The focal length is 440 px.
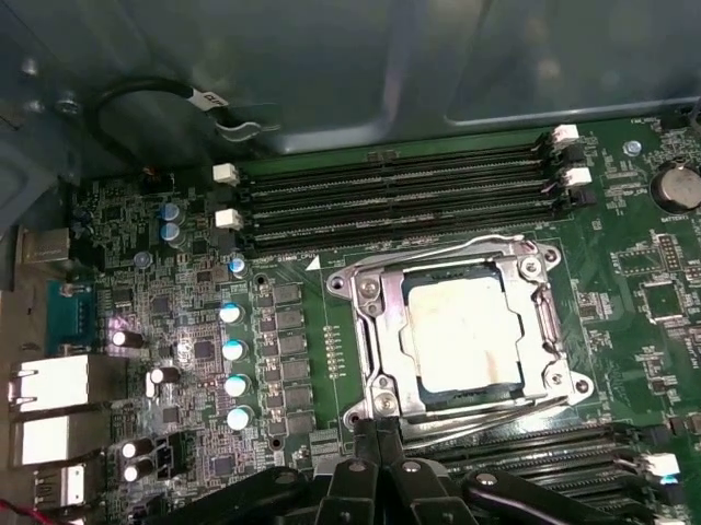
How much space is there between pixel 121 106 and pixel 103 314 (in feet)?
0.280

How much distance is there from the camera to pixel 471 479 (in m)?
0.106

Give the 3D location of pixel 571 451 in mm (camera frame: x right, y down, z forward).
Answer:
(88, 73, 169)

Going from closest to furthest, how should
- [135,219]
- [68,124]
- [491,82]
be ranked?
1. [68,124]
2. [491,82]
3. [135,219]

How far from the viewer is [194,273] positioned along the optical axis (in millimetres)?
186

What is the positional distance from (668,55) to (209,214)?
19.8 centimetres

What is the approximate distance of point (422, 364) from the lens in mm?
172

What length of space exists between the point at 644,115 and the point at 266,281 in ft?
0.646

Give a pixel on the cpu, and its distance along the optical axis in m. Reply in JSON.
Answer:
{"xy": [460, 327], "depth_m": 0.175}

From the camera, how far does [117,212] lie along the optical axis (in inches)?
7.56

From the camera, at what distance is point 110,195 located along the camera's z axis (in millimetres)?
194

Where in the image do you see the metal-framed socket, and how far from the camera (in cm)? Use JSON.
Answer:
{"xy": [364, 302], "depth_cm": 17.9}

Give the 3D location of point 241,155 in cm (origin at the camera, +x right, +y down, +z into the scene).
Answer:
(-4.8, -5.0, 19.6)

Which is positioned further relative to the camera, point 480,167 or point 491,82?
point 480,167

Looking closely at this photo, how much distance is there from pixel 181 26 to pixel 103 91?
35 mm

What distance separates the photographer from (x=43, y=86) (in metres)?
0.134

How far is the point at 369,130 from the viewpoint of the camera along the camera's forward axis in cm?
19.4

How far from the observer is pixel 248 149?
193 mm

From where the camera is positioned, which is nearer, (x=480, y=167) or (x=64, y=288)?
(x=64, y=288)
